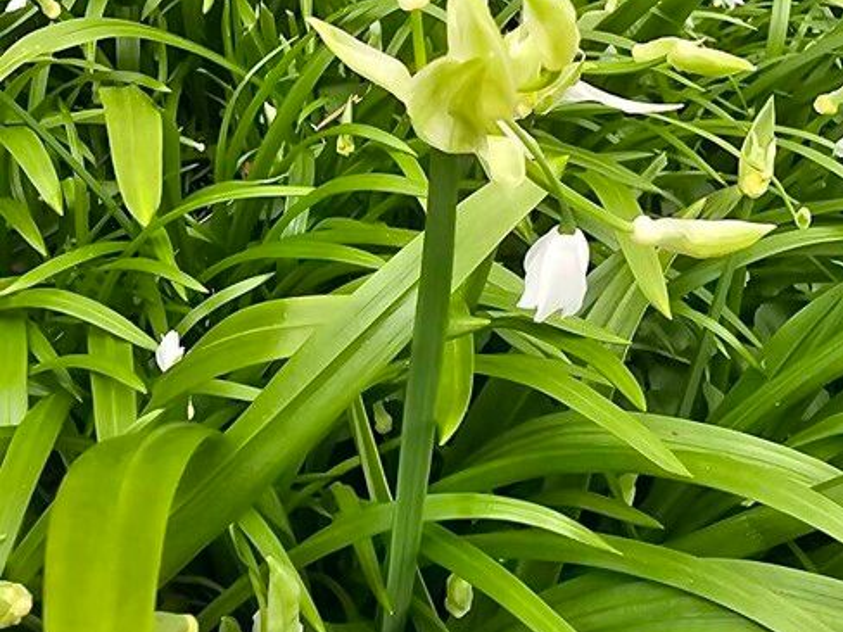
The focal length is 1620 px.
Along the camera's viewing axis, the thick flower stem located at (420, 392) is three hundred eighty-one millimetres out.
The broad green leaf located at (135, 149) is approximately eighteen millimetres in width.
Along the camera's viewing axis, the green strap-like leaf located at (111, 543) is three hundred sixty-two millimetres out.
